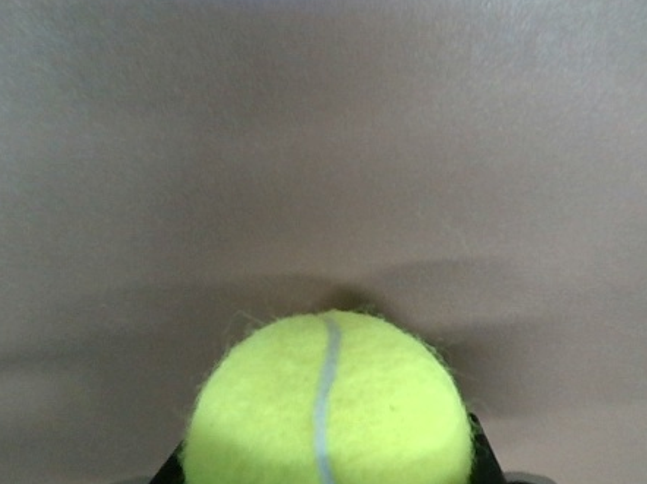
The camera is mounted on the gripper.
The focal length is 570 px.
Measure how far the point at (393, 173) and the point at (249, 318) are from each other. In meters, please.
0.06 meters
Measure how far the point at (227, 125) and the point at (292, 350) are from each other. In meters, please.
0.06 meters
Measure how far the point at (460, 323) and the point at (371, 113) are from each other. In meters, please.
0.06 meters
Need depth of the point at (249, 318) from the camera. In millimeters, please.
162 millimeters
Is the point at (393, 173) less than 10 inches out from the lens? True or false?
true
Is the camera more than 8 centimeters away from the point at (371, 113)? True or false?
true
